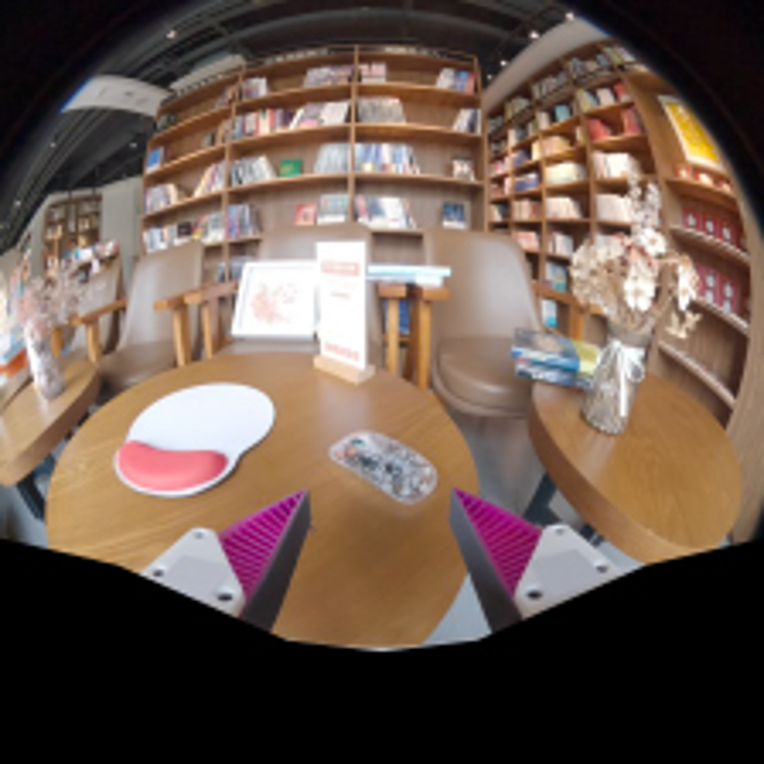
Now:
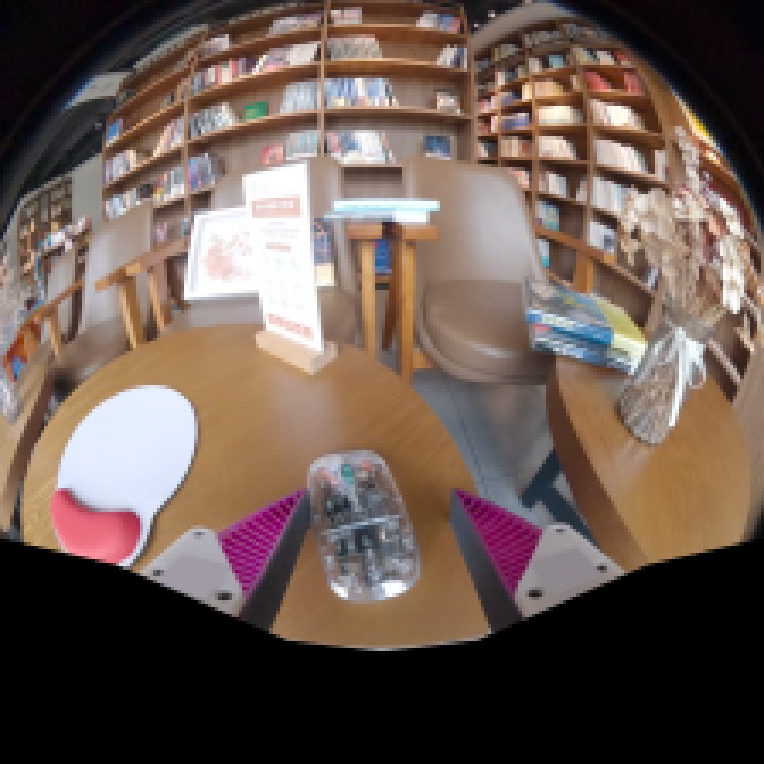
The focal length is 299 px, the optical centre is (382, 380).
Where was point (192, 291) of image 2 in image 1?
[239, 328]
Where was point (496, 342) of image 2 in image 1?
[495, 380]
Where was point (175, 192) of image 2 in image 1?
[213, 237]
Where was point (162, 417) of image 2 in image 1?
[241, 402]
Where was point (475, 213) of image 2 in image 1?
[483, 277]
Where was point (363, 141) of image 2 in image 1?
[387, 206]
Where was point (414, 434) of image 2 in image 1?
[427, 417]
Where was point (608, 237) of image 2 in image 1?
hidden
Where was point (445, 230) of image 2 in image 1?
[456, 292]
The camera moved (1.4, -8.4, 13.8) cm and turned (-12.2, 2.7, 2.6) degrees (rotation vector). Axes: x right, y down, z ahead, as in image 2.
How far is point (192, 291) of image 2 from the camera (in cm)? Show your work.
Match in image 1: (239, 328)
Lens distortion: too large to triangulate
Depth ~ 73.3 cm
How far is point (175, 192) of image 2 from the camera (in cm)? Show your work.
Match in image 1: (213, 237)
Lens distortion: too large to triangulate
Depth ~ 127.9 cm
